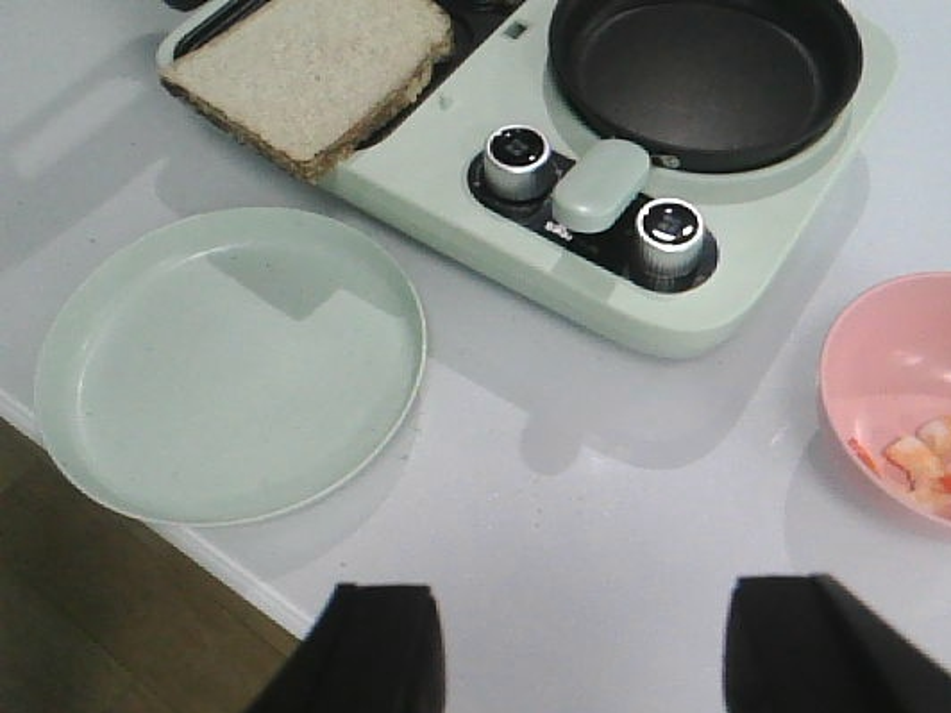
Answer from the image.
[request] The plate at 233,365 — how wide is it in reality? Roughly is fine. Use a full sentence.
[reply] The physical width of the plate at 233,365 comes out to 0.18 meters.
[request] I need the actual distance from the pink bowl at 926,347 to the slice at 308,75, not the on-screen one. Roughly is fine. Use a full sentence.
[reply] The pink bowl at 926,347 and the slice at 308,75 sit about 0.34 meters from each other.
